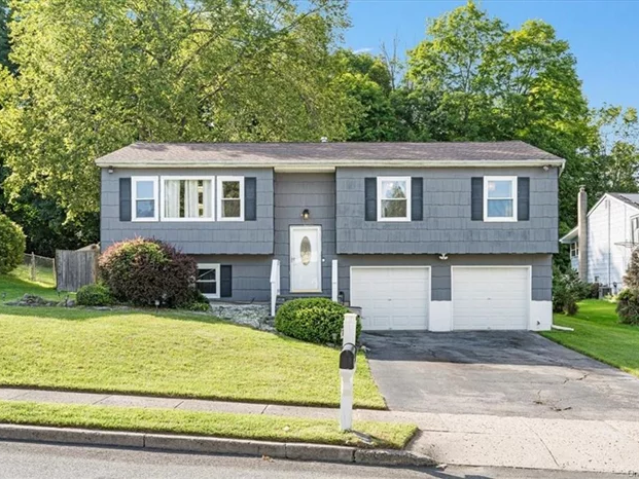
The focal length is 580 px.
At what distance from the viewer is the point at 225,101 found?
2541 cm

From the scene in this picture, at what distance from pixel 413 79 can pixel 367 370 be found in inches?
1202

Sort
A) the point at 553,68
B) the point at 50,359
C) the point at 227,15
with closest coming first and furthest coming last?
the point at 50,359
the point at 227,15
the point at 553,68

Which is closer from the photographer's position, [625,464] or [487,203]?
[625,464]

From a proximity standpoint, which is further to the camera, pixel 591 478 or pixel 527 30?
pixel 527 30

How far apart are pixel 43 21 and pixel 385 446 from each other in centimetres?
2231

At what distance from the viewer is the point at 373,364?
11620 millimetres

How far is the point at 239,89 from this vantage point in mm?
25266

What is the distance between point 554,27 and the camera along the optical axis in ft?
118

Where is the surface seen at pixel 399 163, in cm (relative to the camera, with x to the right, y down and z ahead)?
(237, -223, 1715)

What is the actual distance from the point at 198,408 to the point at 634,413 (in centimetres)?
603

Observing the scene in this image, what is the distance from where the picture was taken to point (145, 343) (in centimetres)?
1049

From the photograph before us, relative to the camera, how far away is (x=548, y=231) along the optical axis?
17.1m

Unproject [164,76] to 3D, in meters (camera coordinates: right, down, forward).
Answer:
(-6.07, -6.37, 22.71)

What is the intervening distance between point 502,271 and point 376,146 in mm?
5778

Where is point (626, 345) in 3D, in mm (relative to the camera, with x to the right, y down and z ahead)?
(7956, 2764, 15028)

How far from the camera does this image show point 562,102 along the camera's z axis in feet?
115

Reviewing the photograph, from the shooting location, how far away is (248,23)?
957 inches

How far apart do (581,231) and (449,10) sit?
16263 millimetres

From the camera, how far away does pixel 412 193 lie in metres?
17.2

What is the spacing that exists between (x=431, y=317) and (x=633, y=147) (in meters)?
38.0

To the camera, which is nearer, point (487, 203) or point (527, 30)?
point (487, 203)

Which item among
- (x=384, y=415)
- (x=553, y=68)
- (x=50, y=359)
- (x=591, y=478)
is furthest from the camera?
(x=553, y=68)
